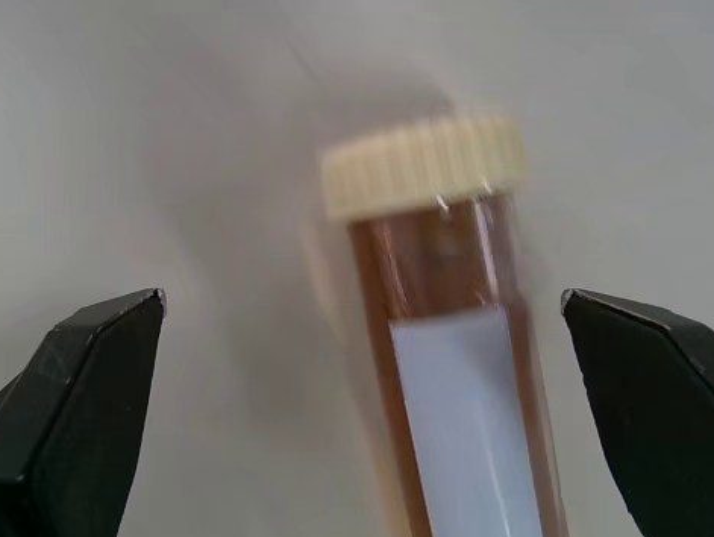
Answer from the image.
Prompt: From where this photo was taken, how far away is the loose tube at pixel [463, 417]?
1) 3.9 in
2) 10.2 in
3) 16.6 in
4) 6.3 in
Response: 1

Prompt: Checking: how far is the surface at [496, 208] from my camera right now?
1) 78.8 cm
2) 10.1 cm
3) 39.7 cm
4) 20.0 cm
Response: 2

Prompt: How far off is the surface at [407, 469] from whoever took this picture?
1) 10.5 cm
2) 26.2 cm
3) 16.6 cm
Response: 1

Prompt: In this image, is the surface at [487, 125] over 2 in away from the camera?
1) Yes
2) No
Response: 1

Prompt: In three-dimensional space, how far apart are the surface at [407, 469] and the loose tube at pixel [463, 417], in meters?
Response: 0.016 m

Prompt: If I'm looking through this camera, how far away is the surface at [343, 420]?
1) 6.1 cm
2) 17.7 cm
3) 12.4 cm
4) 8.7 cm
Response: 3

